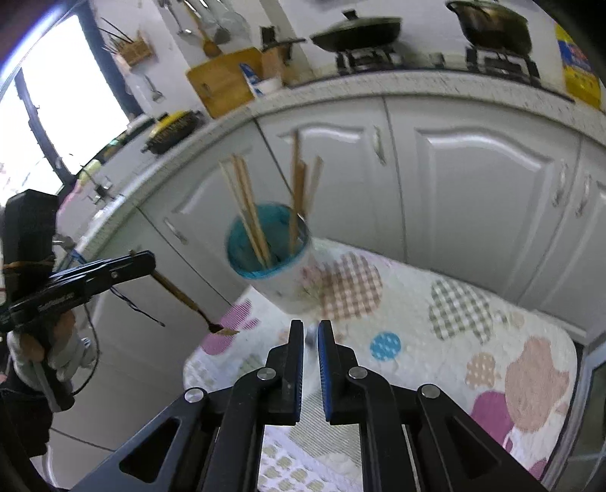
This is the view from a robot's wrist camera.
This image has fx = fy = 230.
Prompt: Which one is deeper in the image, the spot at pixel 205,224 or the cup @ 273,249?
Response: The spot at pixel 205,224

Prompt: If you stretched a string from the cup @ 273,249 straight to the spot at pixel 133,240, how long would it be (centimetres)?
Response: 44.7 centimeters

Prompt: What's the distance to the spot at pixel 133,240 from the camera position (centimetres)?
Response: 50.7 centimeters

